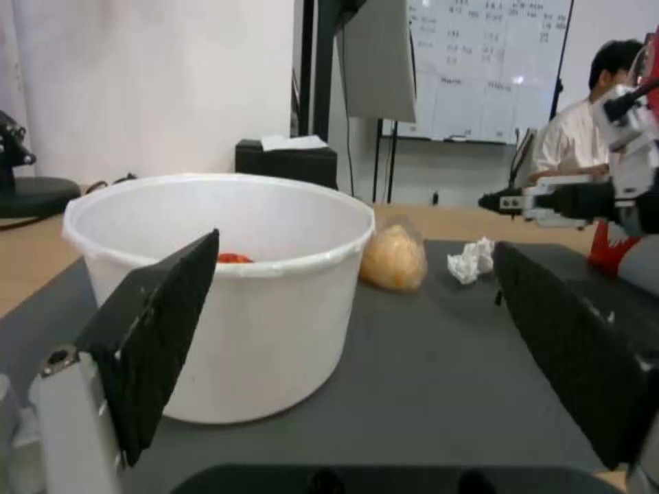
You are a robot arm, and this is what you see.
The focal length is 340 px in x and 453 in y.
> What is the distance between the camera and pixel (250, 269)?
173 mm
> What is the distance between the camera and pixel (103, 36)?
652 mm
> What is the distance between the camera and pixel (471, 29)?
2601 mm
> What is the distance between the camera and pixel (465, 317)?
367 mm
